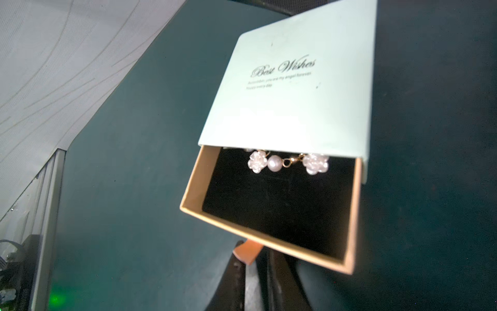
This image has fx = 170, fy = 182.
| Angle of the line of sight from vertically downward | 38 degrees |
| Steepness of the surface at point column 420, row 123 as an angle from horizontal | 0 degrees |
